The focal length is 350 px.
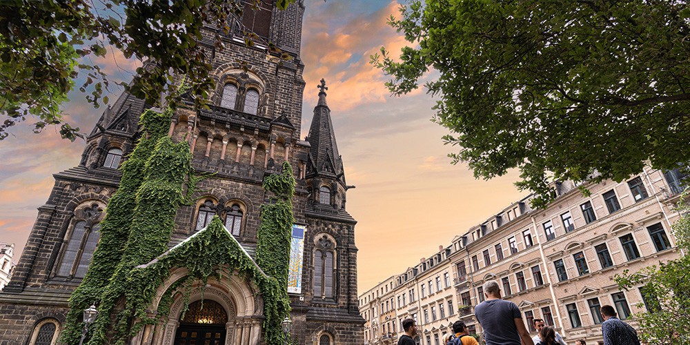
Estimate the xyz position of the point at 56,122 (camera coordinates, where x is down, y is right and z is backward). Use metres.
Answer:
(-0.90, -5.20, -6.32)

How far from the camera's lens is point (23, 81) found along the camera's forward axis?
5.78 metres

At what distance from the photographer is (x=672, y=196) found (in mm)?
21047

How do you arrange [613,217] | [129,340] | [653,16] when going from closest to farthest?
[653,16] < [129,340] < [613,217]

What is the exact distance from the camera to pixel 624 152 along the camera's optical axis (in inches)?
333

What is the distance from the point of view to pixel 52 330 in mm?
15211

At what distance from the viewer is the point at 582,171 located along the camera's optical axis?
363 inches

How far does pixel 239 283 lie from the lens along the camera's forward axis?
1530cm

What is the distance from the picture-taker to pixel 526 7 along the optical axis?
22.8 feet

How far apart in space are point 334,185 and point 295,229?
7.13m

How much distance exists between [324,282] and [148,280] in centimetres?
1027

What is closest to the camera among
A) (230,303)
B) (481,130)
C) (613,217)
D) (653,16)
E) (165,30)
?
(165,30)

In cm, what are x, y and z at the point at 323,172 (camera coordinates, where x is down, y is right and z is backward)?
(-3, -161, -2584)

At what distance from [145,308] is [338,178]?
15.3m

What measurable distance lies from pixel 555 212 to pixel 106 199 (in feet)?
106

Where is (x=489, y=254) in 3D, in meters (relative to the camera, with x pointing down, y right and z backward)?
(8.45, 14.94, -36.16)

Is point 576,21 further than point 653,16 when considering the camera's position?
Yes

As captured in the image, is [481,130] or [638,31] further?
[481,130]

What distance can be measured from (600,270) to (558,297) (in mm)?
4197

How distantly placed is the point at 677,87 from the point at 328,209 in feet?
62.9

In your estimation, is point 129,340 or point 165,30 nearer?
point 165,30

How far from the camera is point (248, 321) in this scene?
14703 mm

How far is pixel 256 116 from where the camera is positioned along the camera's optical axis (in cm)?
2188
